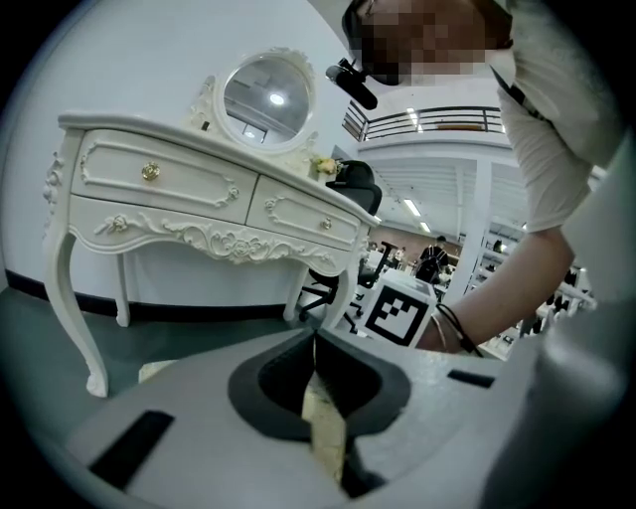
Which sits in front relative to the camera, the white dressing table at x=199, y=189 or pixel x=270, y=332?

white dressing table at x=199, y=189

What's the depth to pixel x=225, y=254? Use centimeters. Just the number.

29.9

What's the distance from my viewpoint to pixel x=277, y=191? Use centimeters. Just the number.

32.9

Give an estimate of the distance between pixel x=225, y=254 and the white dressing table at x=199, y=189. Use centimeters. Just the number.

14.6

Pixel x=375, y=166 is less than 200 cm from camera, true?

no

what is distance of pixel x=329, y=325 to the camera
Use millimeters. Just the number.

661

